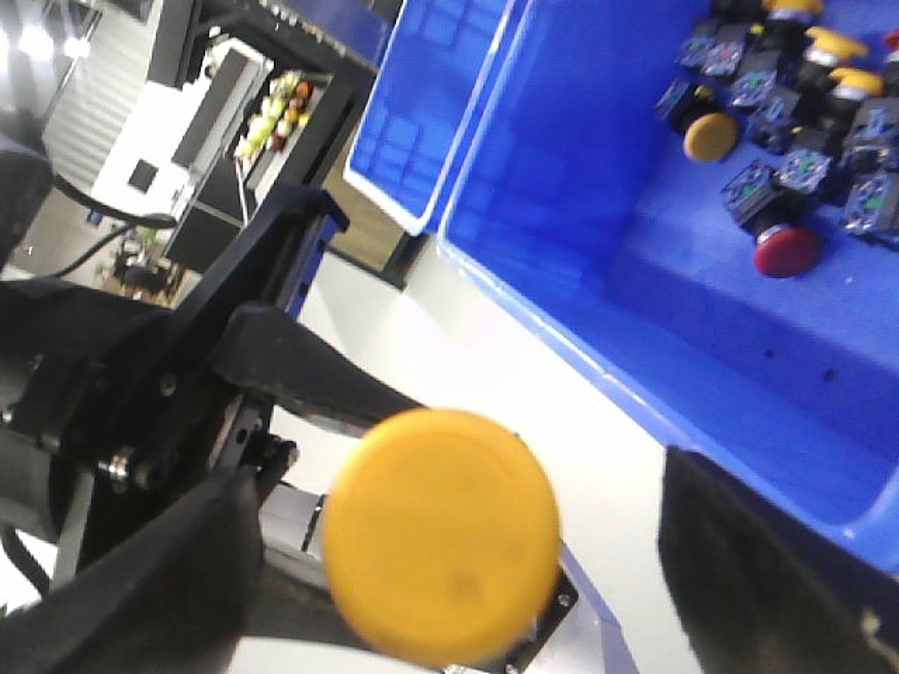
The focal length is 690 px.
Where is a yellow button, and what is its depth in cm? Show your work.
Pixel: (441, 523)
Edge pixels: (323, 538), (559, 538)
Size in the image = 559 - 323 = 236 px
True size ≈ 3.6 cm
Depth = focal length · true size / size in the image = 690 · 3.6 / 236 = 10.5 cm
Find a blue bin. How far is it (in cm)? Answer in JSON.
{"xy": [582, 218], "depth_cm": 59.1}
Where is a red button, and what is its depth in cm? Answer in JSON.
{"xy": [791, 252], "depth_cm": 42.3}
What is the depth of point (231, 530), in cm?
10.2
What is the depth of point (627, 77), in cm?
56.1
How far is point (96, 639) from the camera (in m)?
0.068
